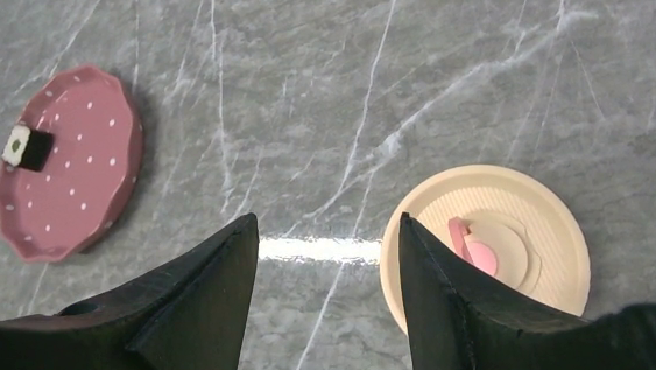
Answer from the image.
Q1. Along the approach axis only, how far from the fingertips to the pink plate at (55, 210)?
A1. 17.0 cm

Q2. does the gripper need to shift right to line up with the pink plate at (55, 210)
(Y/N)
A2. N

